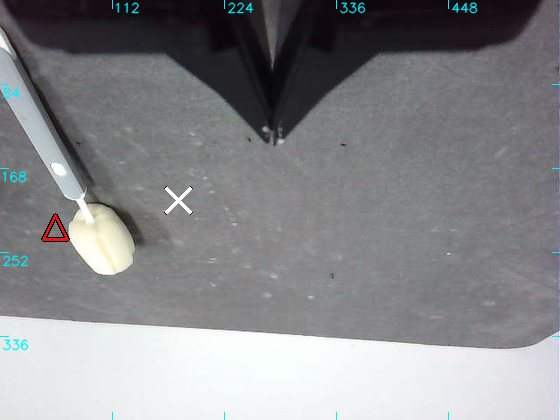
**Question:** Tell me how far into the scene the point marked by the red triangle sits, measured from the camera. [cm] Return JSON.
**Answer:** {"value_cm": 46}

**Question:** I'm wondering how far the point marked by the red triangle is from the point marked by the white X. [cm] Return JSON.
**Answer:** {"value_cm": 18}

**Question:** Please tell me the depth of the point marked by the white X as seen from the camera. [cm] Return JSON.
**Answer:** {"value_cm": 38}

